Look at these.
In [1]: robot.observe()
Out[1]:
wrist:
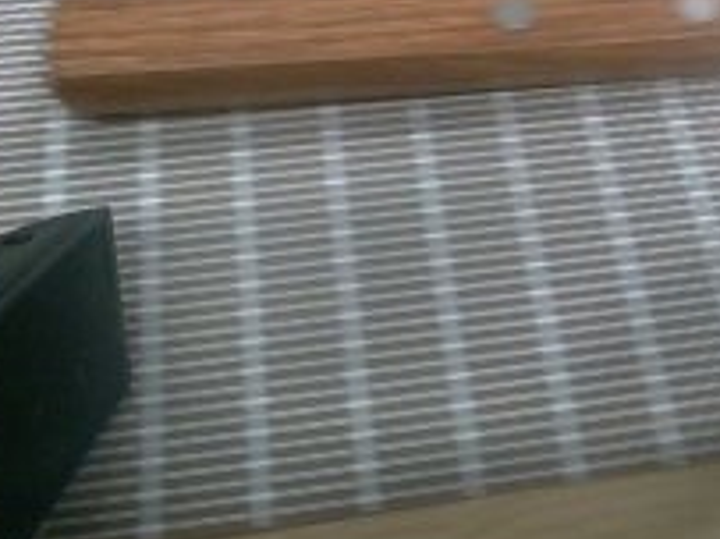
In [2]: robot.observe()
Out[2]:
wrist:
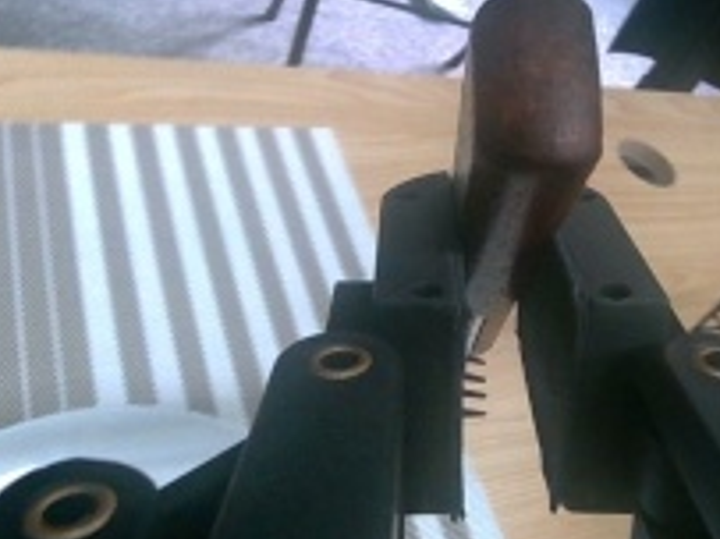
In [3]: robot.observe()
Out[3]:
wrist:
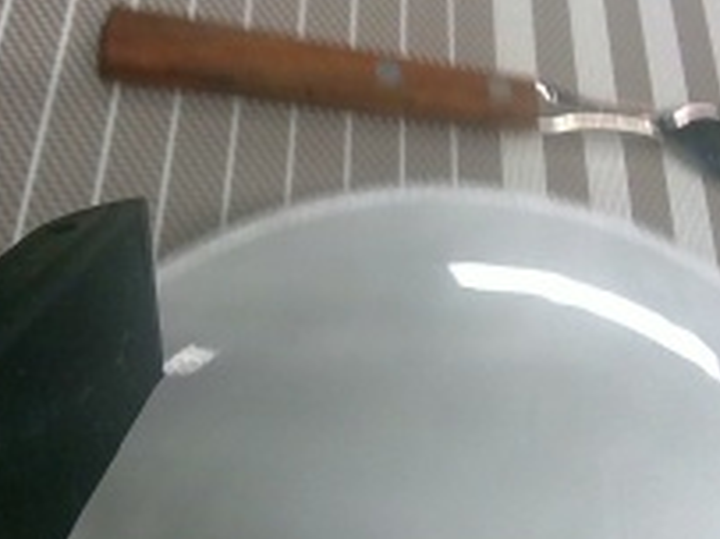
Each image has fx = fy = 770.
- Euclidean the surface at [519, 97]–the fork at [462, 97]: 0.6 inches
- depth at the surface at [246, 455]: 5.7 inches
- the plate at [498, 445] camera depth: 6.1 inches
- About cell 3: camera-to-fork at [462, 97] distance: 7.1 inches
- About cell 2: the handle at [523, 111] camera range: 2.8 inches
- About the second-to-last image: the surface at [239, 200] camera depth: 15.9 inches
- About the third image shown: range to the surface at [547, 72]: 7.7 inches
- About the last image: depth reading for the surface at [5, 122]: 6.3 inches
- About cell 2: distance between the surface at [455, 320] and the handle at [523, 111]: 0.9 inches
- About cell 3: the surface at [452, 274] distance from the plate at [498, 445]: 1.4 inches
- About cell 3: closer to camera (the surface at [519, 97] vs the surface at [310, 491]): The surface at [310, 491]
